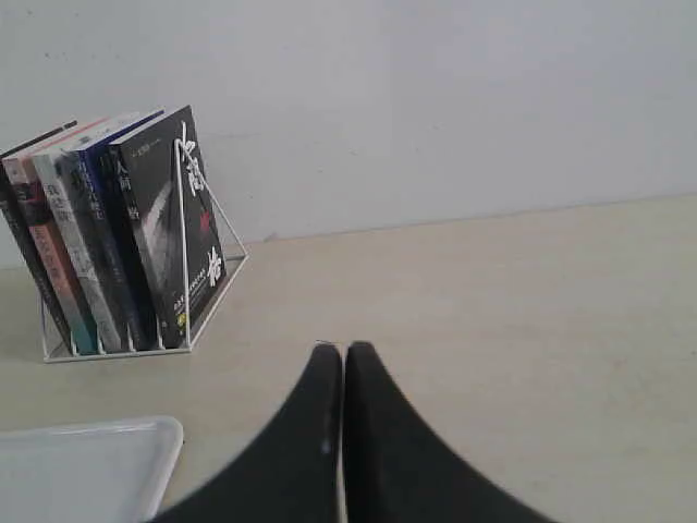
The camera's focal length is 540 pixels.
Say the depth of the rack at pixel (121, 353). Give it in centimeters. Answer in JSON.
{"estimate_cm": 53.3}

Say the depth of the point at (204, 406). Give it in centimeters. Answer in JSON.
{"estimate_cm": 44.3}

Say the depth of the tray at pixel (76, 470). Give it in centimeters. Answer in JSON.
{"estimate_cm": 40.1}

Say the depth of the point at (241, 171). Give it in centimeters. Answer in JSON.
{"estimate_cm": 68.4}

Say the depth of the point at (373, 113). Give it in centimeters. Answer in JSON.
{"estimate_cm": 63.1}

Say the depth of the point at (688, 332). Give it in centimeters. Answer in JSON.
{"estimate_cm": 42.5}

